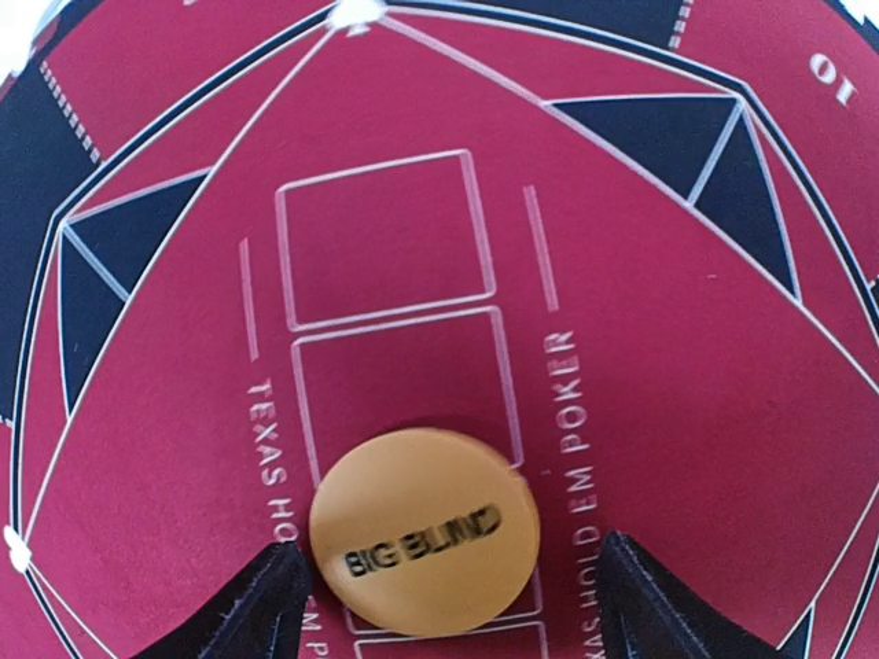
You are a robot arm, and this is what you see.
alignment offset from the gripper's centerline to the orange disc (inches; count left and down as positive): 0.2, -0.4
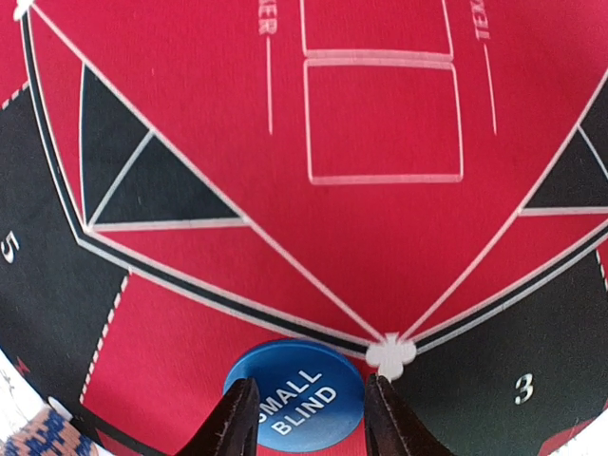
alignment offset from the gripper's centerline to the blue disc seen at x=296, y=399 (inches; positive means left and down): 0.2, 0.2
